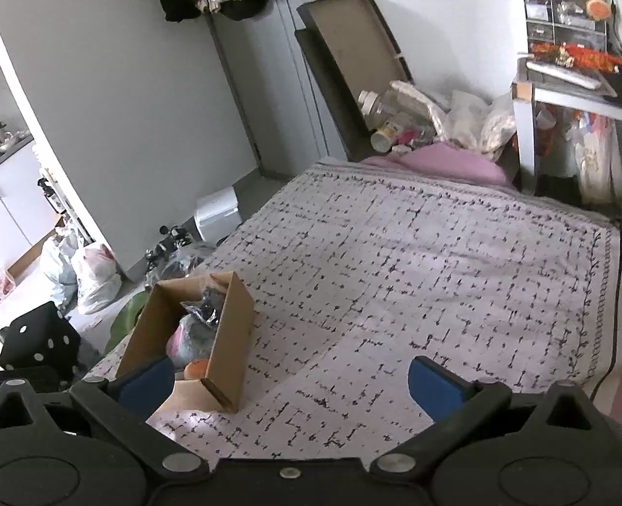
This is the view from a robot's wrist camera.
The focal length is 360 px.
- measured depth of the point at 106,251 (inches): 56.9
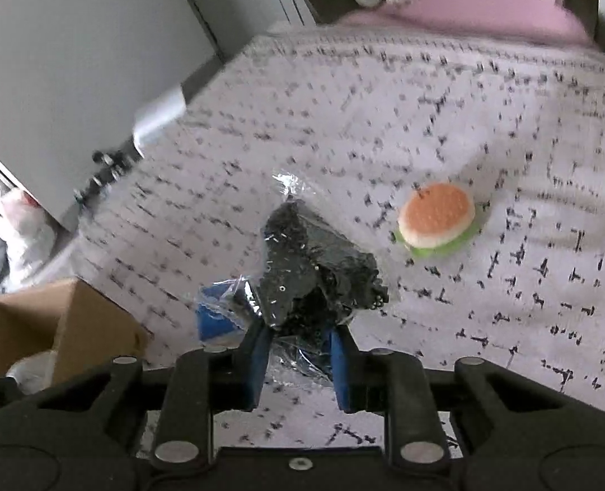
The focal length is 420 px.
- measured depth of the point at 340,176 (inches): 14.7
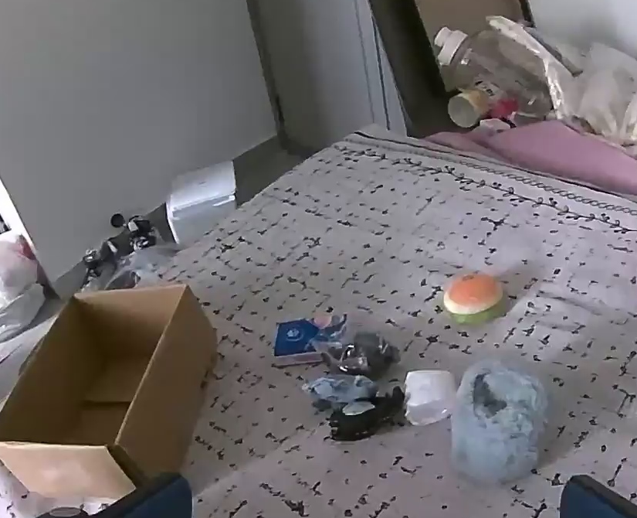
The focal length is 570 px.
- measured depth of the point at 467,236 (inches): 25.7
